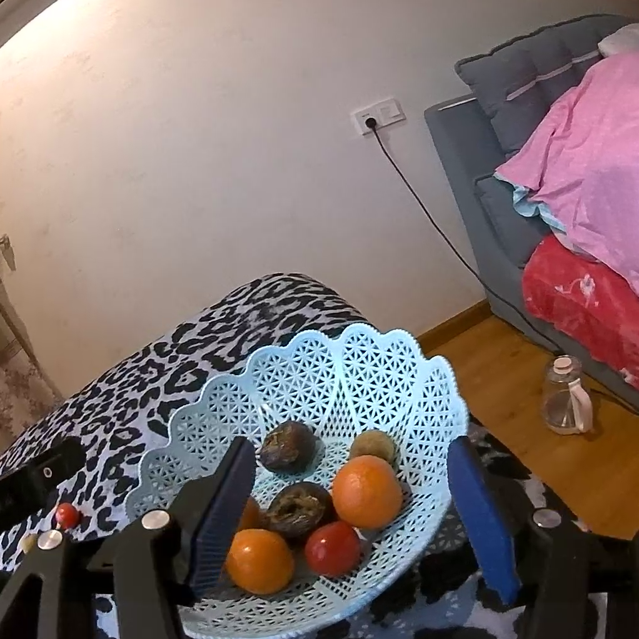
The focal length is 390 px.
Input: Test: the orange fruit seen at [367, 498] width greater than 7.2 centimeters? Answer yes or no.
Output: no
Input: How far back from the lens is the red tomato seen at [332, 548]?
Output: Estimated at 16.8 centimeters.
Input: Could you figure out which of the orange fruit seen at [367, 498] and the light blue fruit basket seen at [364, 379] is farther away?
Output: The light blue fruit basket lies farther out.
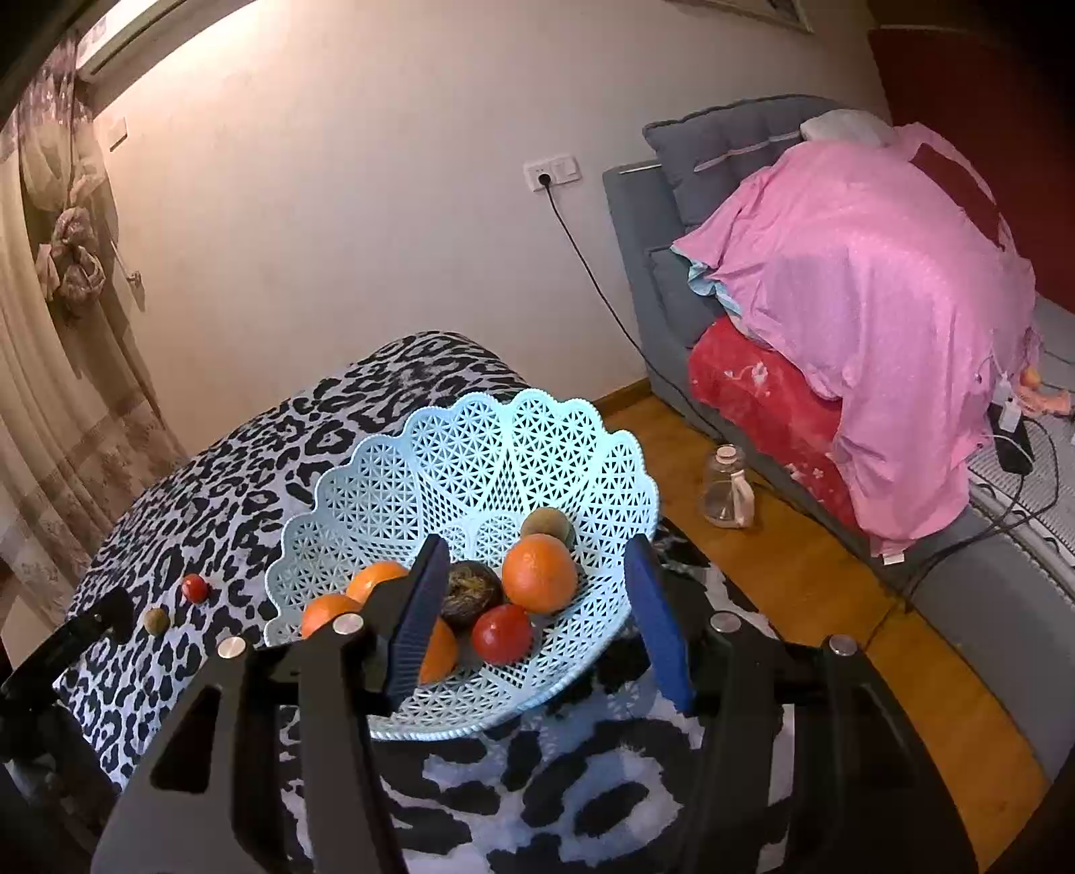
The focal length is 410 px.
Input: How far back from the lens is the leopard cloth seen at [584, 784]?
Output: Estimated at 11.8 centimeters.
Input: Could you figure out which of the light blue lattice basket seen at [464, 471] and the orange fruit seen at [539, 575] is farther away?
Output: The light blue lattice basket lies farther out.
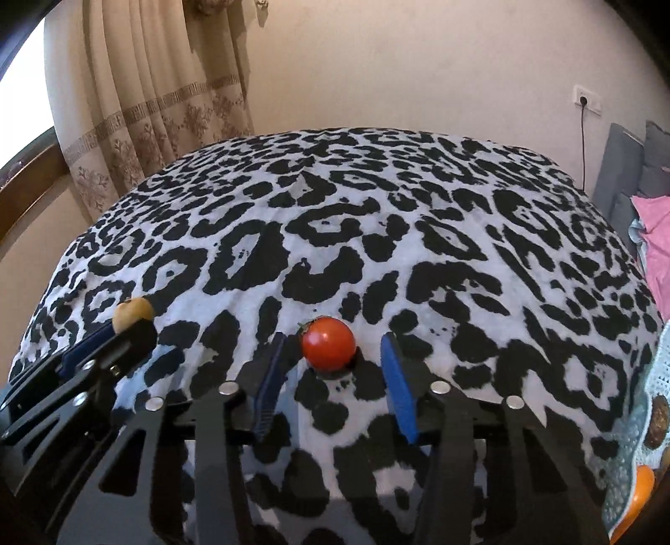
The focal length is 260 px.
Input: How far back from the lens is the red tomato seen at [329, 343]?
Output: Estimated at 11.9 centimeters.
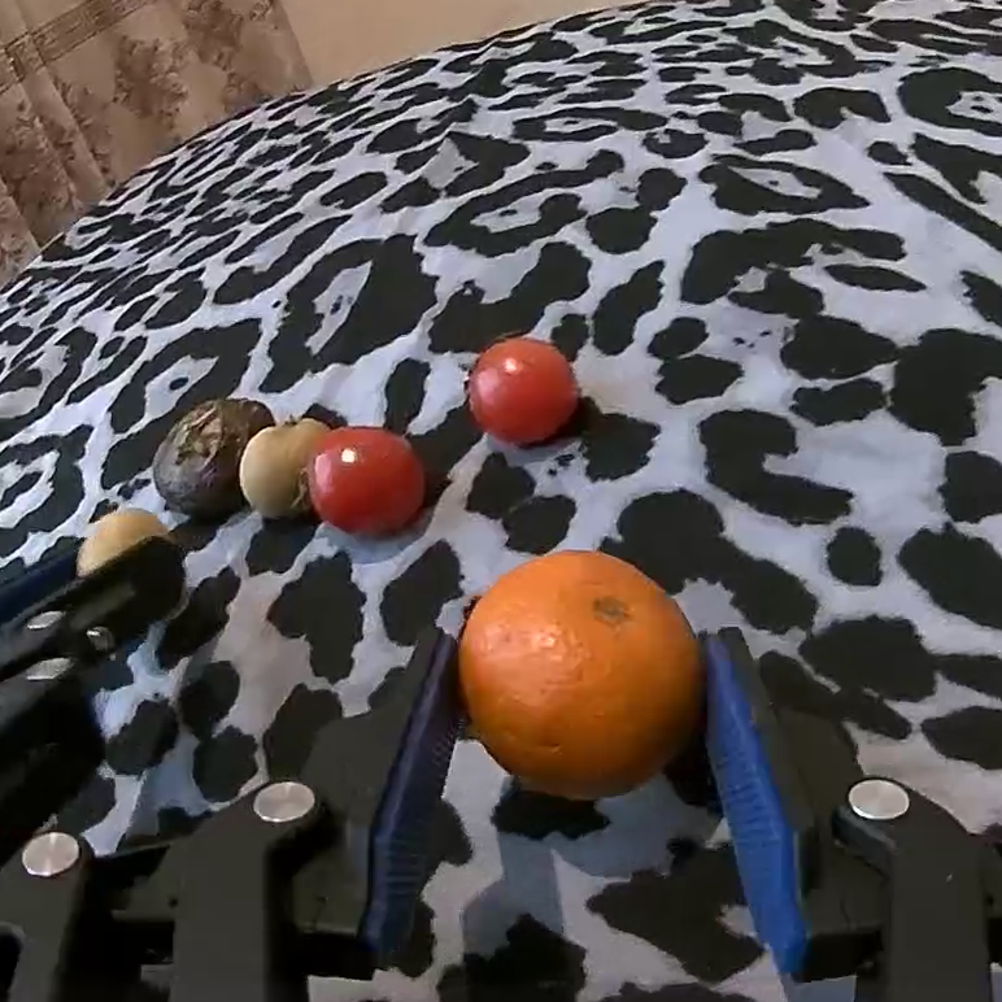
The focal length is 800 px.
Input: How far back from the lens is the orange seen at [579, 658]?
Output: Estimated at 10.7 centimeters.
